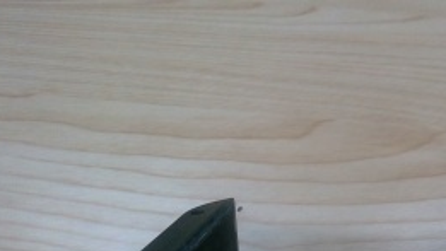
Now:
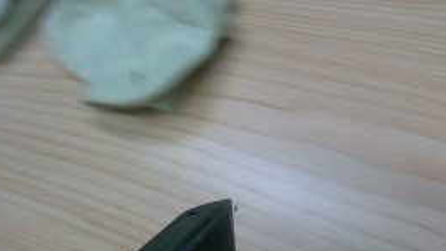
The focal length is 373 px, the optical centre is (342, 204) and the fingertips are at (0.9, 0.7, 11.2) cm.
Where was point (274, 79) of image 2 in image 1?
[11, 73]
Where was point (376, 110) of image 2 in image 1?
[112, 88]
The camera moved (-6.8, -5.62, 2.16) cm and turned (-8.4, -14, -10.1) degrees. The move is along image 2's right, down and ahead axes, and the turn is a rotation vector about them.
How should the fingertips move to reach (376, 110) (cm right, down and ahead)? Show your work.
Match in image 1: (112, 88)
Lens distortion: small
Corrected for the turn = (112, 88) rotated by (8.4, 14, 10.1) degrees = (240, 11)
Parallax in x = 240 − 376 = -136 px
Pixels from centre = 240 − 342 = -102 px
Depth = (focal length × move right − pixels from centre × move ahead) ÷ parallax = (373 × (-6.8) − (-102) × 2.16) ÷ (-136) = (-2536.4 − (-220.32)) ÷ (-136) = -2316.08 ÷ (-136) = 17.0 cm
Right of the camera = (x − centre x) × depth ÷ focal length = (376 − 342) × 17.0 ÷ 373 = 1.5 cm
Down from the camera = (y − centre y) × depth ÷ focal length = (110 − 204) × 17.0 ÷ 373 = -4.3 cm
From the fingertips = (right, down, depth) − fingertips = (1.5, -4.3, 17.0) − (0.9, 0.7, 11.2) = (0.6, -5.0, 5.8) cm
Between the fingers? no
